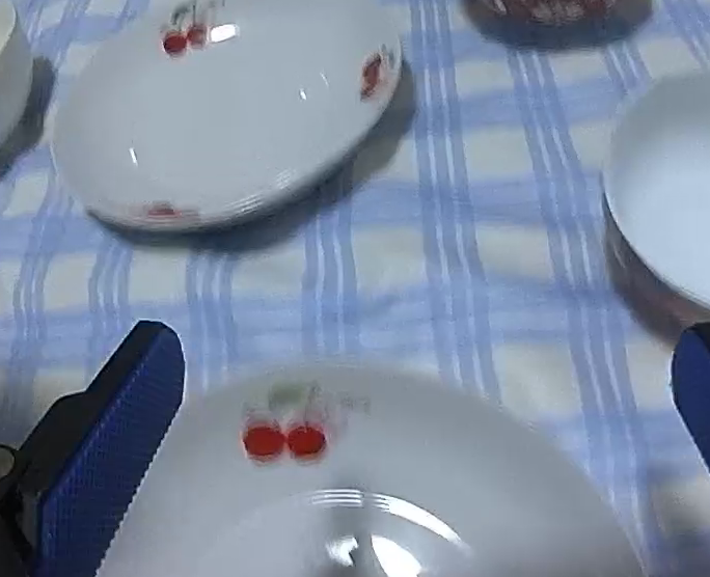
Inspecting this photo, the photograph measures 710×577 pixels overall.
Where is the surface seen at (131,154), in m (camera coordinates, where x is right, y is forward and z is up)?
(-0.119, 0.318, 0.066)

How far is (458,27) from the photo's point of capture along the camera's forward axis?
0.332 metres

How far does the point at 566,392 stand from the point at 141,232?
193mm

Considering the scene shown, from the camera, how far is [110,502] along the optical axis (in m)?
0.089

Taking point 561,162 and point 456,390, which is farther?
point 561,162

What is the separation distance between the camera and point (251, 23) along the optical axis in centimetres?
35.2

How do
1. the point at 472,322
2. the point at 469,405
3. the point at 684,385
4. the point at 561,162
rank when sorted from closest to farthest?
1. the point at 684,385
2. the point at 469,405
3. the point at 472,322
4. the point at 561,162

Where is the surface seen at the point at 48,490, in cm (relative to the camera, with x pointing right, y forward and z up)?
(-3.9, 7.3, -2.8)

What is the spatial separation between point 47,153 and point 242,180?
13.1cm

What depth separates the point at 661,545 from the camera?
0.181 m

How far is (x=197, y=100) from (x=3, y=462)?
0.288 metres

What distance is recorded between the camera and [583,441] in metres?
0.203

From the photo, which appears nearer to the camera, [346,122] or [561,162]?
[561,162]

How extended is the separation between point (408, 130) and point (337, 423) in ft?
0.485

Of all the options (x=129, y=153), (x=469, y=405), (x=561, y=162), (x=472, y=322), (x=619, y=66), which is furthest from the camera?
(x=129, y=153)

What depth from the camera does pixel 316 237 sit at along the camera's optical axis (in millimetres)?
264

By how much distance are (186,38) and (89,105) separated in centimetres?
7.5

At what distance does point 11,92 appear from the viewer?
12.62 inches

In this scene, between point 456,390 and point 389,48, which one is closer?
point 456,390

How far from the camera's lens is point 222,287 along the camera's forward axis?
0.847 feet

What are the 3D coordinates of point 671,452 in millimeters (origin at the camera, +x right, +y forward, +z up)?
(105, 198, -62)

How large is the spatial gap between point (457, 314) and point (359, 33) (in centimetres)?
16.9

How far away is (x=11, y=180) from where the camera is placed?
32.7cm
